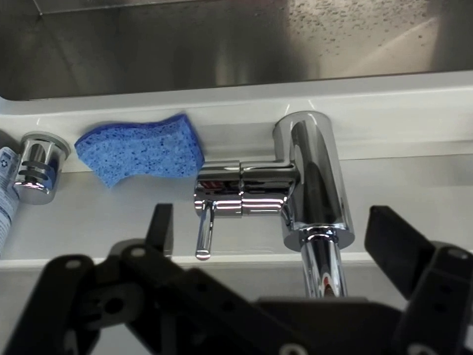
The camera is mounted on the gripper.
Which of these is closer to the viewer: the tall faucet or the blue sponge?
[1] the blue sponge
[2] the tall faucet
2
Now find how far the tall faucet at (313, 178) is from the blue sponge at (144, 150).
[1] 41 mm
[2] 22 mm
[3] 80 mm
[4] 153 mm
4
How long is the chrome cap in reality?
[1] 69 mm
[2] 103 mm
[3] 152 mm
1
